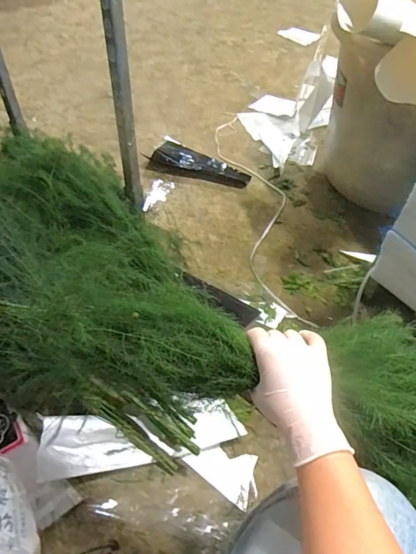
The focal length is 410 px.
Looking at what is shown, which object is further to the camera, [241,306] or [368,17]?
[241,306]

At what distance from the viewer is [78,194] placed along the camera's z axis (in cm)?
102.8

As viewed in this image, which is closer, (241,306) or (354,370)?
(354,370)

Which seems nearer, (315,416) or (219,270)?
(315,416)

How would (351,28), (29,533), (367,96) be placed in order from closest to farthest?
(29,533) < (351,28) < (367,96)

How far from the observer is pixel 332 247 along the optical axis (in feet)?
4.667

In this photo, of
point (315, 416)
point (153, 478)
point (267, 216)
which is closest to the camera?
point (315, 416)

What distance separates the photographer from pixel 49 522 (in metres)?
0.848

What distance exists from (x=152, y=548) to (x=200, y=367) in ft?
1.982

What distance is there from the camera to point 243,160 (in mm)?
1755

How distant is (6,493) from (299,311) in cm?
87.1

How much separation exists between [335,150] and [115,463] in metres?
1.260

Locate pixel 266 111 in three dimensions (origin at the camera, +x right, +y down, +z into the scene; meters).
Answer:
(0.291, -0.821, 2.015)

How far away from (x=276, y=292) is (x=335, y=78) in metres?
0.806

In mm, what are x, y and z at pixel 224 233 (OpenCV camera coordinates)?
(59, -157, 1446)

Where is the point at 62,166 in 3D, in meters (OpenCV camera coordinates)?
(-0.375, -0.285, 1.047)

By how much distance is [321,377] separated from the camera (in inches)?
17.69

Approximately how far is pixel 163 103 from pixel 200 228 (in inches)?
35.21

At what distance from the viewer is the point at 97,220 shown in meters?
1.007

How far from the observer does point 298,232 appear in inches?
57.80

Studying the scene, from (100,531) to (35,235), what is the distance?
688 millimetres

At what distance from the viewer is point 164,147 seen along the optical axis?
1.786 m

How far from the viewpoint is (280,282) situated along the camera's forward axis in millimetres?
1313
